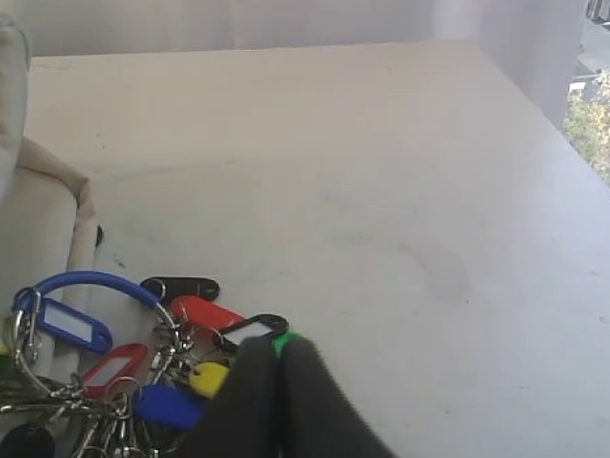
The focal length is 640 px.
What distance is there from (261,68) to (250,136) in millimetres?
144

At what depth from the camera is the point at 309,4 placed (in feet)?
2.455

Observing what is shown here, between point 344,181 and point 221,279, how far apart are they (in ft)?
0.457

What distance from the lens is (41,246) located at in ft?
1.197

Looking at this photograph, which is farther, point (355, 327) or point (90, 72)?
point (90, 72)

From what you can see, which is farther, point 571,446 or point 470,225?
point 470,225

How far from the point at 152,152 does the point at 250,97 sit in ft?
0.416

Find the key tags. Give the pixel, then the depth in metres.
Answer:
(102,361), 0.335 metres

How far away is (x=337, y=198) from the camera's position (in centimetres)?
46.5

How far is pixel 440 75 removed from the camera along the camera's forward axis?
0.643 m

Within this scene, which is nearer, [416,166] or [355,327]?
[355,327]

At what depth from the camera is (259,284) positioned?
1.278 feet

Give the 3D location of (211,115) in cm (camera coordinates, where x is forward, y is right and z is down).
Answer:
(57.1, -8.4, -10.1)

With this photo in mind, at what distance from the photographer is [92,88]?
61.8 cm

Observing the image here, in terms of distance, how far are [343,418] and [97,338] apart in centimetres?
28.3

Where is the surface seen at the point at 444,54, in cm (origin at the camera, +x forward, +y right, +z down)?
(68.8, 14.6, -18.4)

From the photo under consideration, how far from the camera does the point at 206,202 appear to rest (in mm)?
461

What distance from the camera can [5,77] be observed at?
0.889 ft
